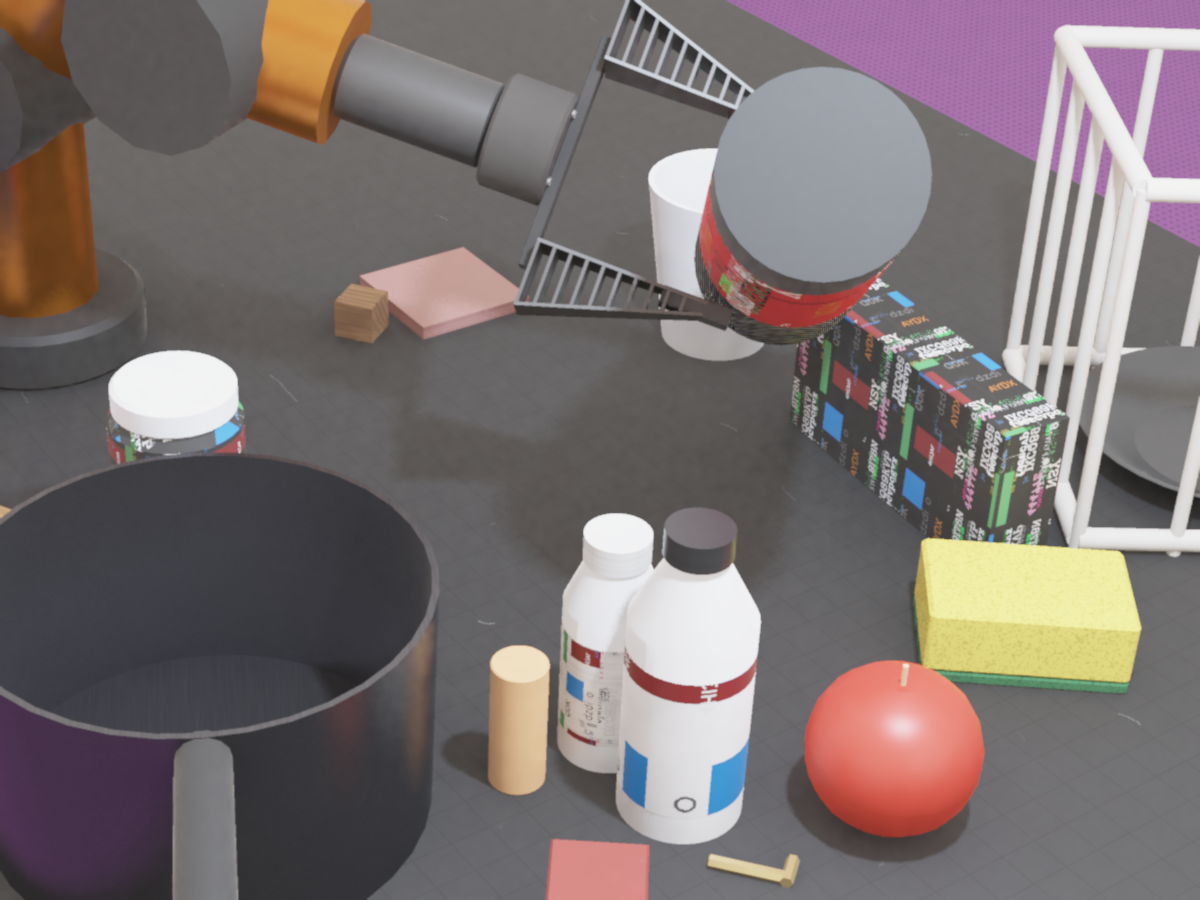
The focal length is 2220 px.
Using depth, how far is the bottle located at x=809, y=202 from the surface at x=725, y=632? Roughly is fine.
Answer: approx 18 centimeters
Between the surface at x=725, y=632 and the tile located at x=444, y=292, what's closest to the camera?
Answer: It looks like the surface at x=725, y=632 is nearer.
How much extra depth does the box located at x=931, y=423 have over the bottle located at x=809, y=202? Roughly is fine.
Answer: The gap is 25 centimeters.
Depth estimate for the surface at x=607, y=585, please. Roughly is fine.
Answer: It's about 96 centimeters away.
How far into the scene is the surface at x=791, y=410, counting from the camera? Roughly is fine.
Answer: 126 centimeters.
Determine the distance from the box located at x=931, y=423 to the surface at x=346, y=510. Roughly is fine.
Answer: roughly 32 centimeters
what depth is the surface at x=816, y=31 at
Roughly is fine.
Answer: About 342 centimeters from the camera.
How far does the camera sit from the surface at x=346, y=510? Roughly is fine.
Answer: The surface at x=346, y=510 sits about 100 centimeters away.
